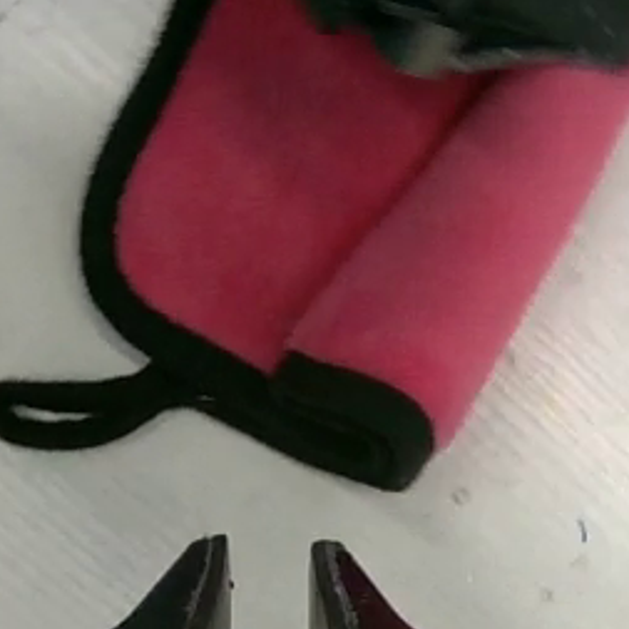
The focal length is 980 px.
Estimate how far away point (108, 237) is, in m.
0.23
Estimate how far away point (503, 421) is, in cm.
24.0
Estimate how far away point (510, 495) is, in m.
0.24
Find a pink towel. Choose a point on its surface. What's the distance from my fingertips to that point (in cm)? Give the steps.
Where the fingertips would meet: pixel (266, 566), depth ≈ 14.9 cm
Pink towel: pixel (324, 232), depth ≈ 22.3 cm
Forward = object depth − fingertip depth = 22.3 − 14.9 = 7.4 cm
Right of the fingertips ≈ 1.2 cm
Down from the fingertips ≈ -6.7 cm
Total distance = √(forward² + right² + down²) = √(7.4² + 1.2² + (-6.7)²) = 10.1 cm
